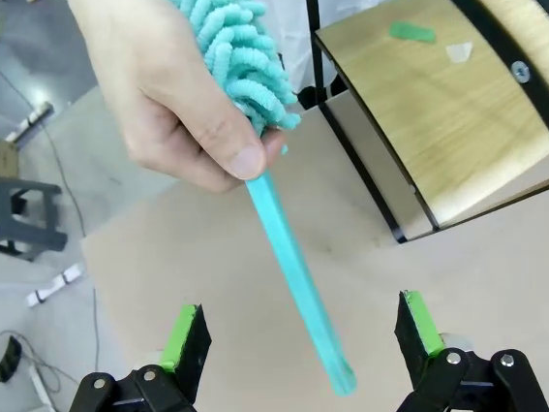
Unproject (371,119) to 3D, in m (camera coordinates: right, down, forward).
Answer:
(0.079, -0.070, 0.274)

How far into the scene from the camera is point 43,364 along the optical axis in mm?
1405

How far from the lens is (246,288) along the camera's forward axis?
0.423 metres

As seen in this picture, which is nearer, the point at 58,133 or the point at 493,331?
the point at 493,331

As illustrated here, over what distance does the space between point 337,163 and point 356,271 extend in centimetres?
13.5

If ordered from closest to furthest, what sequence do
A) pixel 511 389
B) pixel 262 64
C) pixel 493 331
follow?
pixel 511 389
pixel 262 64
pixel 493 331

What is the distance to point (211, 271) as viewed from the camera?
43.4 centimetres

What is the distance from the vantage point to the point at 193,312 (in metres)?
0.129

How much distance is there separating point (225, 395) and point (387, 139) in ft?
1.177

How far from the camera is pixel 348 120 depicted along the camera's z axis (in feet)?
1.442

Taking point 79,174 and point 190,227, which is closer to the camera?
point 190,227

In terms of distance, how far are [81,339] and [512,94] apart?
5.727 ft

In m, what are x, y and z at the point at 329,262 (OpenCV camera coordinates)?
(0.066, 0.067, 0.412)

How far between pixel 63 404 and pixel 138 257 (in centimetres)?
156.4

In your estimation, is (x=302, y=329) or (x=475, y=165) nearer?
(x=475, y=165)

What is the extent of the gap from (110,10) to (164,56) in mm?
40

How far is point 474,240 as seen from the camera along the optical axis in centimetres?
38.7

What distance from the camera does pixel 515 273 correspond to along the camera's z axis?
14.54 inches

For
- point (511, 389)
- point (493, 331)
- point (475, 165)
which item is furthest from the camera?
point (493, 331)

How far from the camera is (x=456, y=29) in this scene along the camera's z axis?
0.270 metres

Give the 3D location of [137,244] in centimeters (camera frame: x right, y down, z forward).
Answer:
(-18.9, 5.3, 45.8)

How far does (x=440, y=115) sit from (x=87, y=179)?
166.7 cm

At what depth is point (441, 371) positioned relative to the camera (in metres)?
0.084
